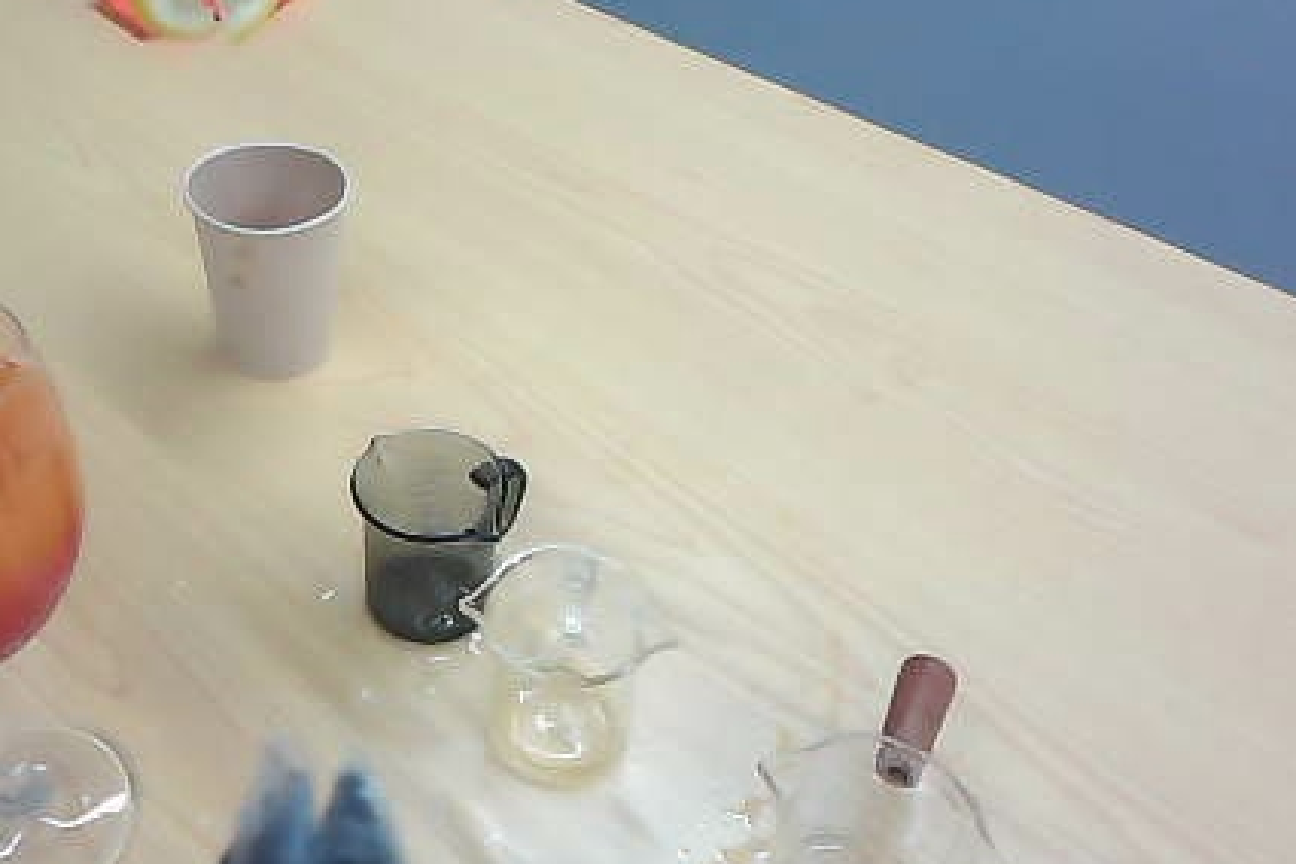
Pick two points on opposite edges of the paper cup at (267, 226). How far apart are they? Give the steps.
Real size ≈ 10.9 cm
Edge pixels: (267, 144), (267, 375)
Size in pixels = 375 − 144 = 231 px
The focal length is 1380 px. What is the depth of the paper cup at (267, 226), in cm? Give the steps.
Depth = focal length × real size ÷ size in pixels = 1380 × 10.9 ÷ 231 = 65.1 cm
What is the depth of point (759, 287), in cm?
72.9
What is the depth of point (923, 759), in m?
0.448
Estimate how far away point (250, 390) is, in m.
0.651
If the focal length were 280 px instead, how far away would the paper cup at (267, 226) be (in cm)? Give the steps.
Depth = focal length × real size ÷ size in pixels = 280 × 10.9 ÷ 231 = 13.2 cm
